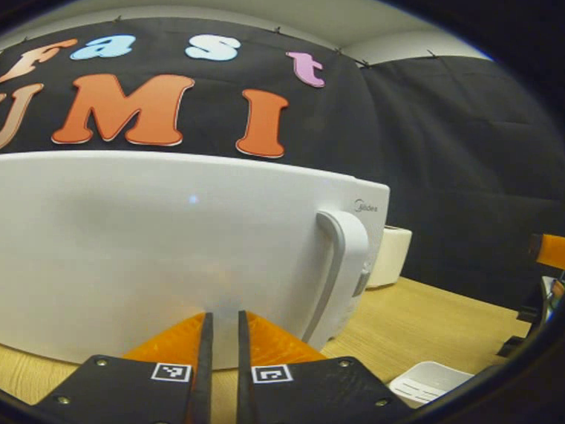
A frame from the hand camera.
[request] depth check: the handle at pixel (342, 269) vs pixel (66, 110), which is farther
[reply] pixel (66, 110)
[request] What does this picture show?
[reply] A gripper with two orange-backed fingers is in front of a white appliance with a handle, on a wooden surface.
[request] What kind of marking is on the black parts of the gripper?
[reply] Black and white square markers
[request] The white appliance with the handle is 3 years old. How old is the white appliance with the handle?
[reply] 3 years
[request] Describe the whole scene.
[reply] A large white appliance with a curved handle stands on a light wooden surface, with a gripper reaching towards it from below. Behind it hangs a black cloth decorated with big colourful letters. A small white slotted item and part of another device can be seen on the right.
